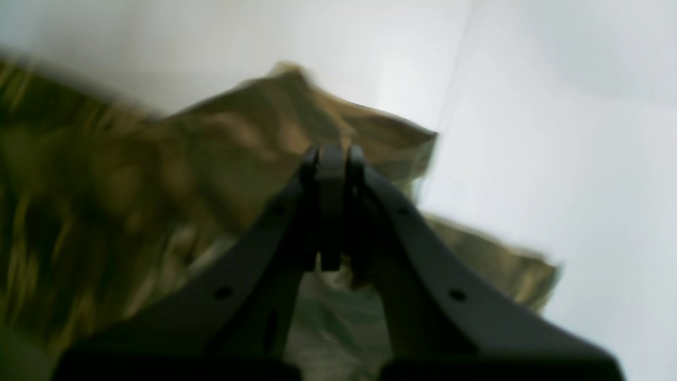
Please report the distance between the lens and the spot at pixel (218, 24). Measure in cm. No need to be exact.
20 cm
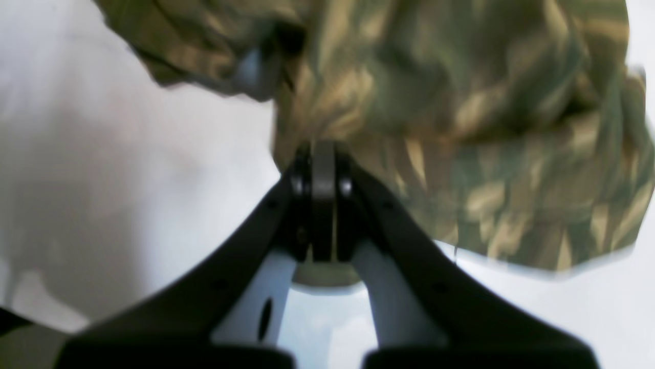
Please report the distance between the lens and the spot at pixel (234, 161). Measure in cm. No need to be exact.
20 cm
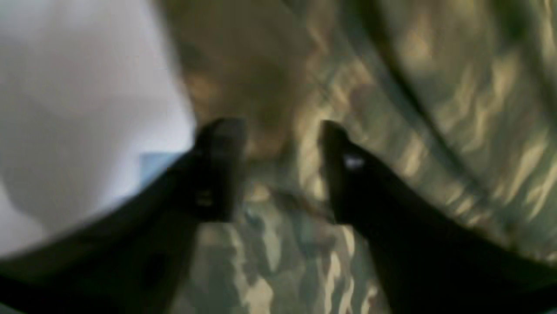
Please report the distance between the lens and the spot at pixel (546, 196). Measure in cm. No need to be exact.
21 cm
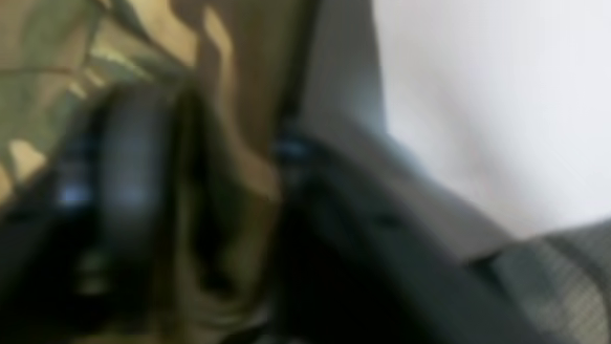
Please report the distance between the lens and the spot at pixel (487, 138). Measure in cm. No need to be exact.
10 cm
